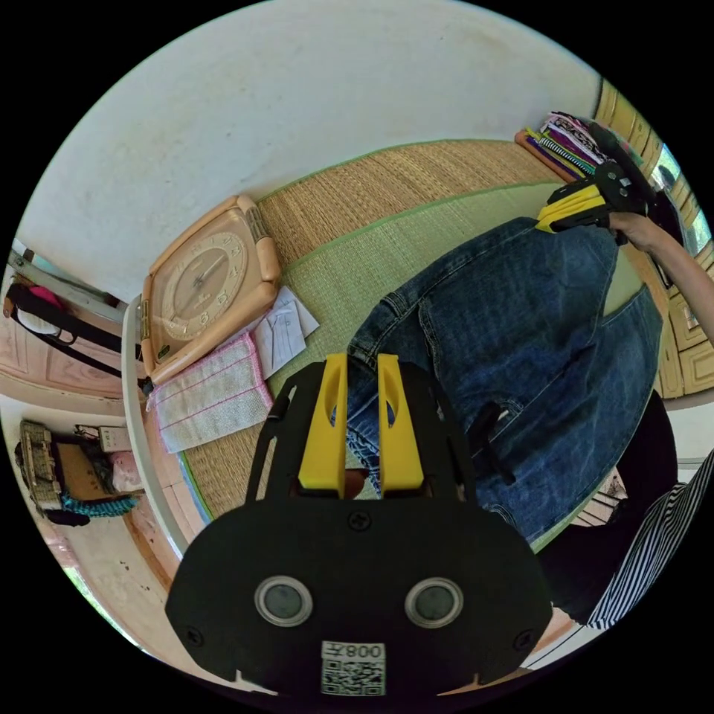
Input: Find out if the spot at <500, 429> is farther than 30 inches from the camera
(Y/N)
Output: N
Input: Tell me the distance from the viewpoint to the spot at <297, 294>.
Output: 17.2 inches
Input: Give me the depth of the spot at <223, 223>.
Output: 17.8 inches
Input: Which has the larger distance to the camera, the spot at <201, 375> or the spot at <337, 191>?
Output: the spot at <337, 191>
